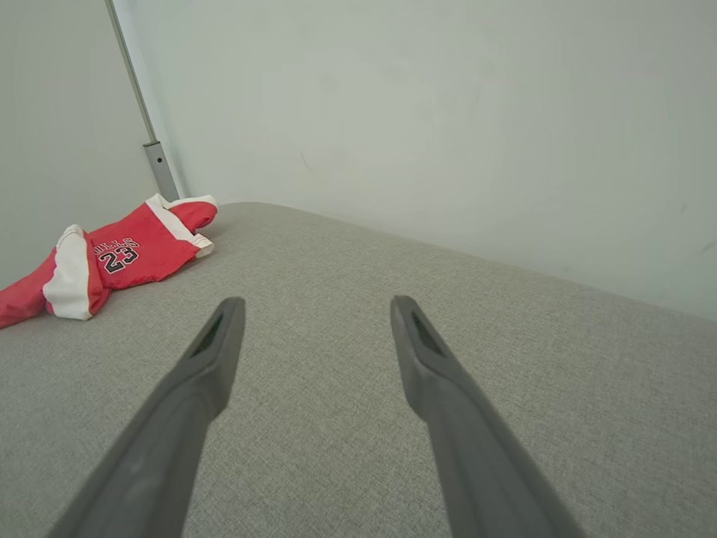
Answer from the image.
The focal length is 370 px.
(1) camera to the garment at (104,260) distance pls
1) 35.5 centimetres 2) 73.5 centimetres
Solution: 1
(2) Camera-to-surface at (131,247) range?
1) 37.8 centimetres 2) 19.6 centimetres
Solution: 1
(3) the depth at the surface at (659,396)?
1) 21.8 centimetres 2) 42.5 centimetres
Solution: 1
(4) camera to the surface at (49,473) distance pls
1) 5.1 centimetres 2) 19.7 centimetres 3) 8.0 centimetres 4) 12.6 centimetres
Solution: 2
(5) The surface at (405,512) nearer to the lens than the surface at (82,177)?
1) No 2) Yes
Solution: 2
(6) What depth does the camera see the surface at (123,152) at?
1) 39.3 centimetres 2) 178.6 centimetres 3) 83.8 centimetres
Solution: 3
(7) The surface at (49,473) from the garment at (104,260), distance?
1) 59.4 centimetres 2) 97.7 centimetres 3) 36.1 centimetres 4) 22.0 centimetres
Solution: 4
